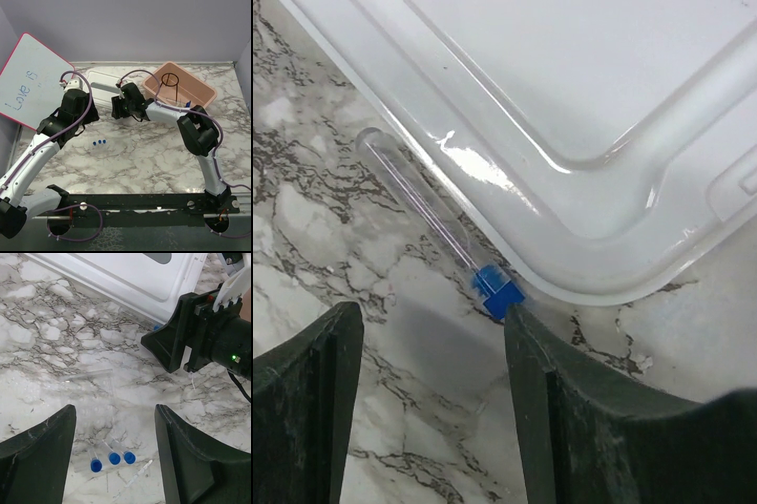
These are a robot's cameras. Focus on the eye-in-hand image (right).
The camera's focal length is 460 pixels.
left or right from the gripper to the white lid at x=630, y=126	right
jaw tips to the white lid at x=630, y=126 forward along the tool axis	3.4 cm
